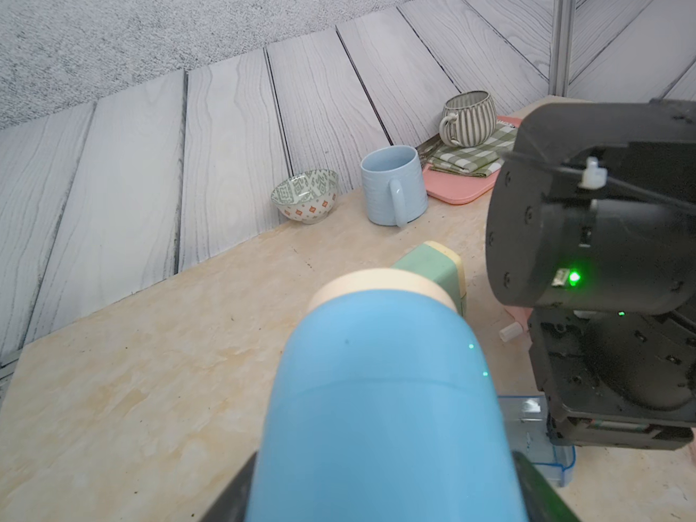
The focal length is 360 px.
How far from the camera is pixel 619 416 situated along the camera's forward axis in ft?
0.532

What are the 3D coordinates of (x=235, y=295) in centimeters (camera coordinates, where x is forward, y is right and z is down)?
(49.3, -14.6, 4.4)

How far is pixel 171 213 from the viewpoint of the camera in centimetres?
57.6

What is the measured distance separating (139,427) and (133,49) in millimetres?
447

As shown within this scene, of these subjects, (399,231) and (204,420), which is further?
(399,231)

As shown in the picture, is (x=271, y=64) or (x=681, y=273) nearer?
(x=681, y=273)

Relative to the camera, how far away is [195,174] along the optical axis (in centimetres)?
57.2

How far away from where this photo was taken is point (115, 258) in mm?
566

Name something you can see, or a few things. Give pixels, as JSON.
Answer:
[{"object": "blue pencil sharpener", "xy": [379, 363]}]

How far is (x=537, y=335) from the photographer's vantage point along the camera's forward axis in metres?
0.200

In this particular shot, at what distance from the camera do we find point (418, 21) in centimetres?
62.3

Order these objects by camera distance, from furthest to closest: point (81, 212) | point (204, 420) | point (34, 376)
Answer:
1. point (81, 212)
2. point (34, 376)
3. point (204, 420)

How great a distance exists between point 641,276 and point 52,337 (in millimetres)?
649

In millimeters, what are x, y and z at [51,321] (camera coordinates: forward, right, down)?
(560, -426, 83)

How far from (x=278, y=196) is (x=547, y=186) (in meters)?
0.540

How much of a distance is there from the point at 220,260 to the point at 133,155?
7.11 inches

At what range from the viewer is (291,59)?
0.572m

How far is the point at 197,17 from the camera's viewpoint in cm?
51.4
